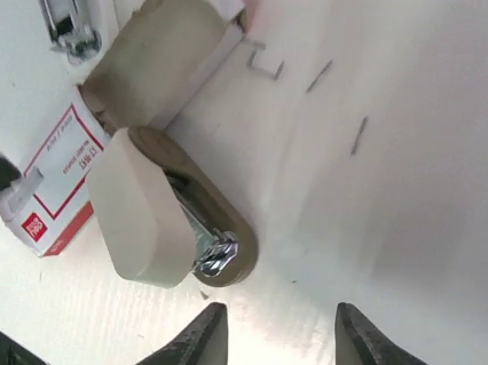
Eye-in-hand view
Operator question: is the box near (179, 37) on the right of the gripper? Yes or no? no
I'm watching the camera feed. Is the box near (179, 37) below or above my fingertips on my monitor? above
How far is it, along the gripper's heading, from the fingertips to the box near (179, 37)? 10.0 centimetres
